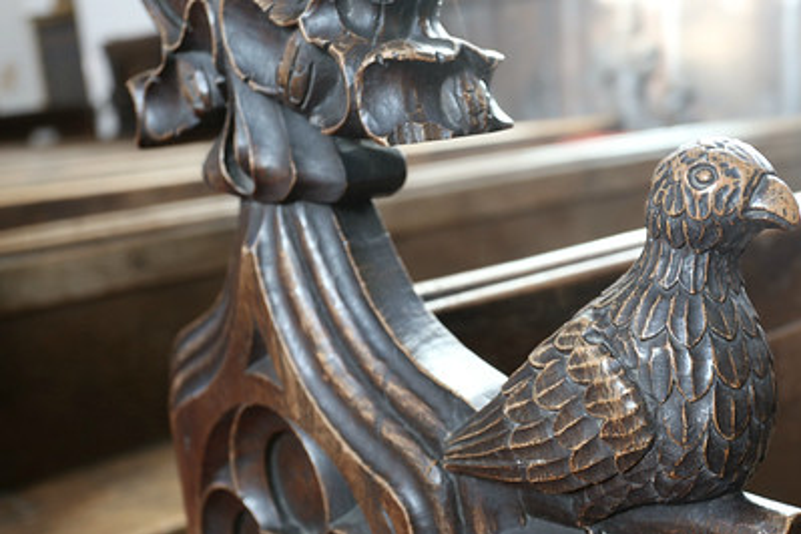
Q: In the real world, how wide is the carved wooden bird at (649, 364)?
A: 10.8 cm
